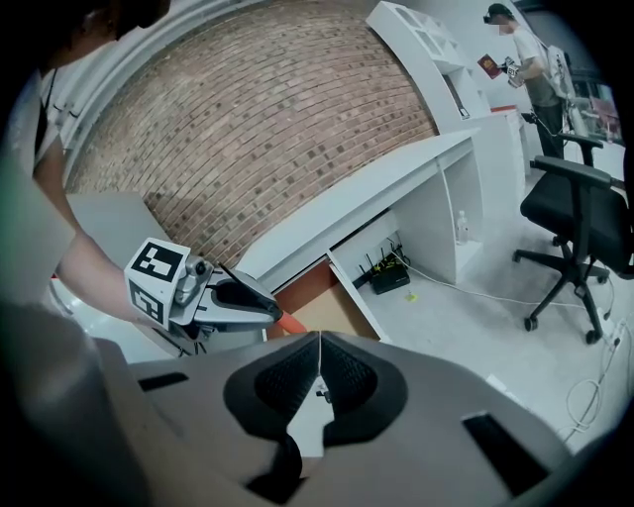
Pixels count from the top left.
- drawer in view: Yes
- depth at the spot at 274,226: 89.6 cm
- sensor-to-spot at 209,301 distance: 16.1 cm
